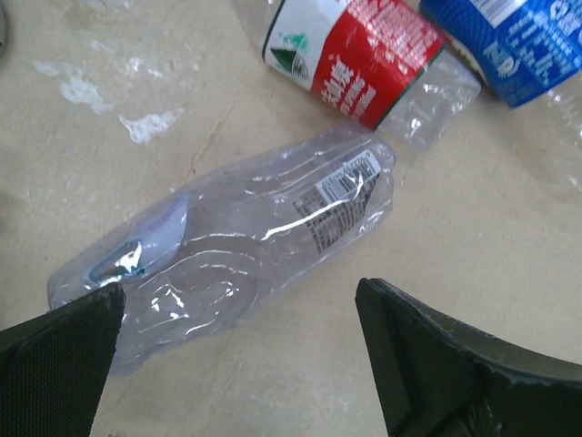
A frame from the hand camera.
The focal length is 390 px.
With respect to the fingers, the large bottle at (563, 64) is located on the right.
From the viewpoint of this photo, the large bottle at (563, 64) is 6.9 inches away.
